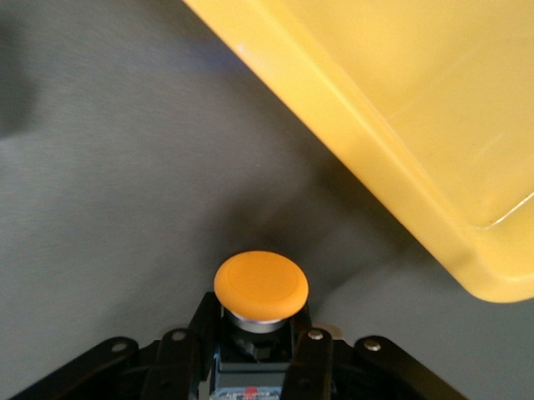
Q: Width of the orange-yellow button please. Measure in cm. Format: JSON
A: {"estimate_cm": 3.7}
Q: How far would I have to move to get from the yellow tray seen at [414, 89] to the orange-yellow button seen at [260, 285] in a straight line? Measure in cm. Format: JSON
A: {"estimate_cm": 10.2}
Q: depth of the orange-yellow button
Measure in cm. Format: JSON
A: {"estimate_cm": 12.7}
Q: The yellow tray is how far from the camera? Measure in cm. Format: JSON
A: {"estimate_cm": 13.4}
